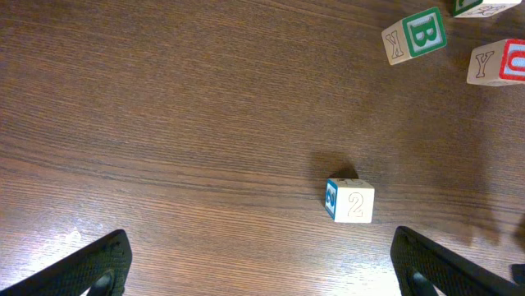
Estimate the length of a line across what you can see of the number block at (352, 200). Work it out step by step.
Real size ≈ 3.7 cm
Endpoints: (326, 199), (372, 202)
Size in the image = √((372 - 326)² + (202 - 199)²) = 46 px
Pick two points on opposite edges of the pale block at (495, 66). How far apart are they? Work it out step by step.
Real size ≈ 3.4 cm
Endpoints: (495, 42), (495, 85)
Size in the image = 85 - 42 = 43 px
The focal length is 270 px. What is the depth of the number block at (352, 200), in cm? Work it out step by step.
Distance from the camera = focal length × real size / size in the image = 270 × 3.7 / 46 = 21.7 cm
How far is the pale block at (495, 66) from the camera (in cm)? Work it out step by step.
Distance from the camera = focal length × real size / size in the image = 270 × 3.4 / 43 = 21.3 cm
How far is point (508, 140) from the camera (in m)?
0.243
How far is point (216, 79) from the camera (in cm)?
22.4
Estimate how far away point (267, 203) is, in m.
0.240
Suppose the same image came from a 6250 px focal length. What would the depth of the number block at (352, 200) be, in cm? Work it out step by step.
Distance from the camera = focal length × real size / size in the image = 6250 × 3.7 / 46 = 502.7 cm
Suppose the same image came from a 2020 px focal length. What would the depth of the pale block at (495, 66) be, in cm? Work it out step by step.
Distance from the camera = focal length × real size / size in the image = 2020 × 3.4 / 43 = 159.7 cm
